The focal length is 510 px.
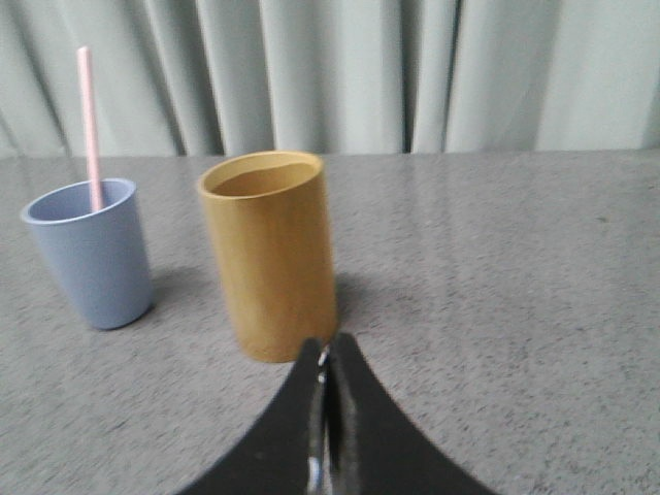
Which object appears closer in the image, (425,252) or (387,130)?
(425,252)

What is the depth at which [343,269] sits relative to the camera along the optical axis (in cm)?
45.6

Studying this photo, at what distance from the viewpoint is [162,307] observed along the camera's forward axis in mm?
432

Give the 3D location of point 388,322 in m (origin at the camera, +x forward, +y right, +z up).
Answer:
(0.385, 0.047, -0.066)

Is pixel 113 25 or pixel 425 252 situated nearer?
pixel 425 252

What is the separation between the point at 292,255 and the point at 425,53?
42.3 centimetres

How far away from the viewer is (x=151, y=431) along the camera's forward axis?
0.316 m

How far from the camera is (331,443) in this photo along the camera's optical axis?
9.5 cm

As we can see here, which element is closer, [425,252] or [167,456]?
[167,456]

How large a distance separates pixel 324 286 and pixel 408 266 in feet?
0.419

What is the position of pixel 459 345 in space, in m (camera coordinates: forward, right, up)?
(0.354, 0.092, -0.077)

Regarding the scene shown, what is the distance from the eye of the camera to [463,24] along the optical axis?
0.611 m

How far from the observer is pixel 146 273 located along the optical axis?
16.46 inches

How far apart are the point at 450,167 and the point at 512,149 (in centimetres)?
11.1

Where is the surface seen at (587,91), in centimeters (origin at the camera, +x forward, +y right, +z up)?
(62.7, 31.9, 17.6)

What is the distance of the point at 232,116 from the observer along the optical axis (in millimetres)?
751

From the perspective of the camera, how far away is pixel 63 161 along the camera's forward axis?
820 millimetres

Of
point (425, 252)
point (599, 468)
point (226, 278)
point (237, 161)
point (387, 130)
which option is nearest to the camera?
point (599, 468)

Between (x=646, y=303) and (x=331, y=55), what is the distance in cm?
48.2

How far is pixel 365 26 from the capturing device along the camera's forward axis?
0.637 meters

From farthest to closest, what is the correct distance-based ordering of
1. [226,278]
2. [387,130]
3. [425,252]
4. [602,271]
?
[387,130] → [425,252] → [602,271] → [226,278]

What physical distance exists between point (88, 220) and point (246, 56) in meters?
0.437

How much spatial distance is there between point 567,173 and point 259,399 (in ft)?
1.465
